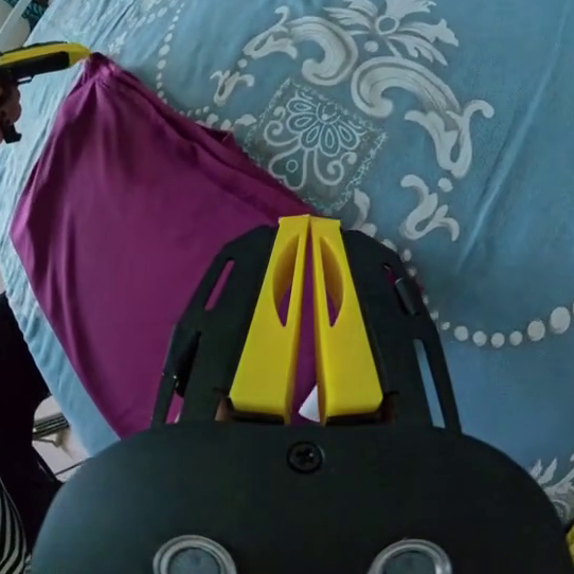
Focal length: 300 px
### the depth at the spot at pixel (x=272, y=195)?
0.251 m

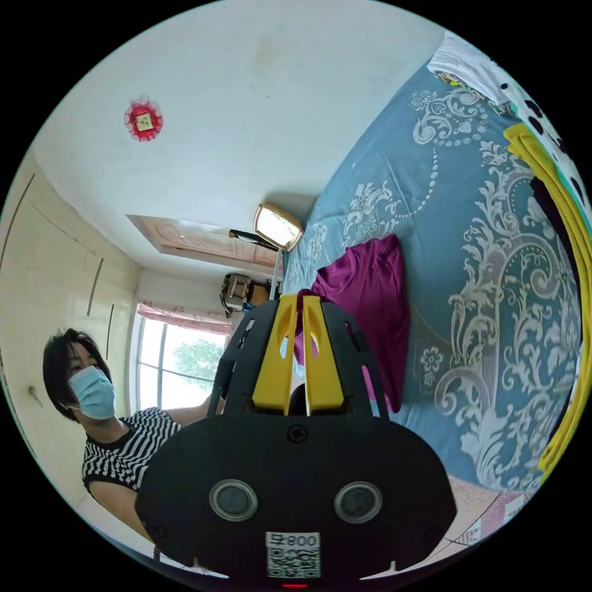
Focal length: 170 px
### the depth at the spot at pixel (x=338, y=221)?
0.684 m

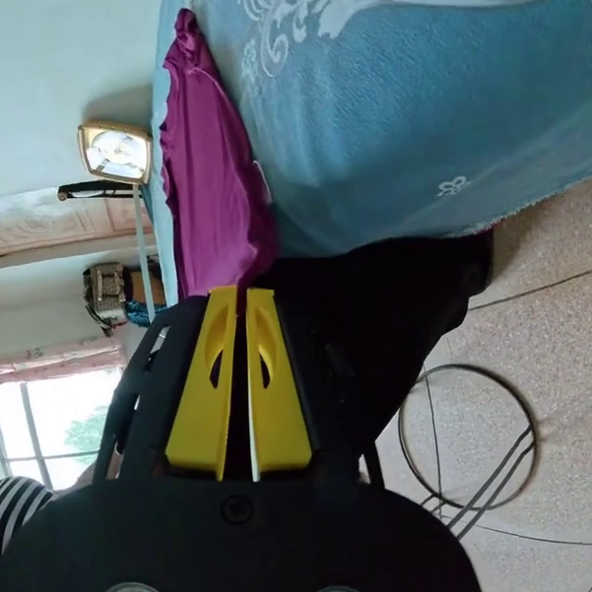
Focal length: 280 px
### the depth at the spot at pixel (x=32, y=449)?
2.356 m

